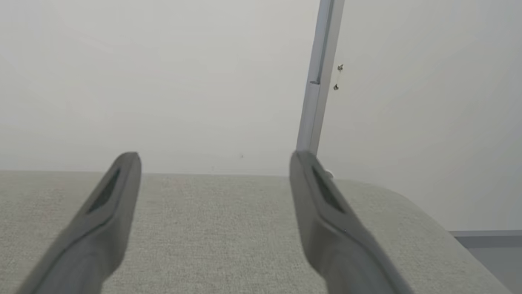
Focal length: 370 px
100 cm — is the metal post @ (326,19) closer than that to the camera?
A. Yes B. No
A
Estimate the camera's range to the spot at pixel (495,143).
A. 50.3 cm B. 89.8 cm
B
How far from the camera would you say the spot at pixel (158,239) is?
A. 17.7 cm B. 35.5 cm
B
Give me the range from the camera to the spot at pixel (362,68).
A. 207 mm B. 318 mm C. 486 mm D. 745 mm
D
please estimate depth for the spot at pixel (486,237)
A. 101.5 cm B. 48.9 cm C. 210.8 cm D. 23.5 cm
A
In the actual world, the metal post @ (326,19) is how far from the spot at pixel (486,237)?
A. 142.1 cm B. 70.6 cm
B
